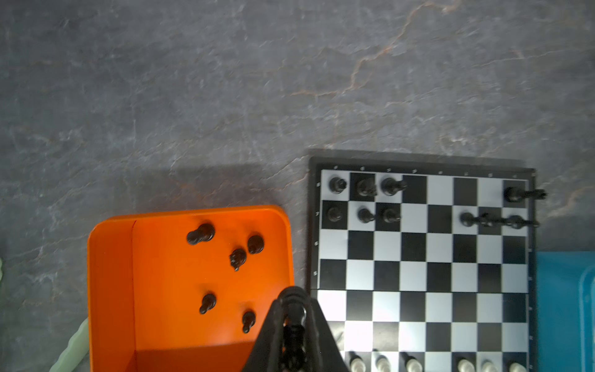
Query: What's the camera depth reading for the orange tray located at (109,273)?
Result: 208 mm
Query: Estimate the camera's range to the point at (474,356).
Result: 244 mm
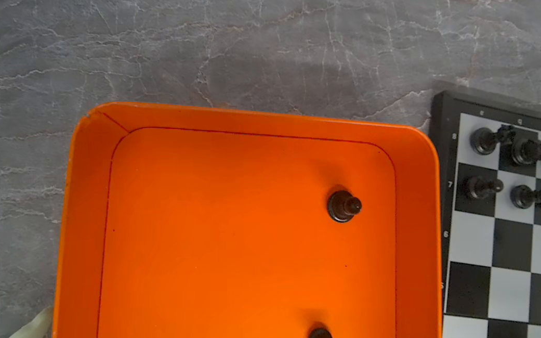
Query: What's the camera depth reading for the point at (265,206)?
Result: 226 mm
Query: Estimate the camera's range to the point at (146,241).
Result: 218 mm
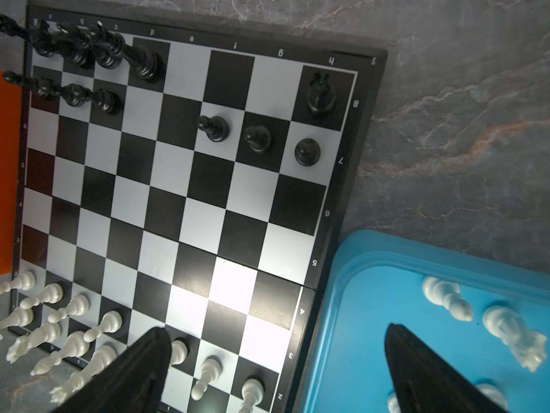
Query: What's the camera depth reading for the blue tray located at (354,322)?
Result: 162 mm
Query: Estimate the camera's range to the point at (253,384).
Result: 165 mm
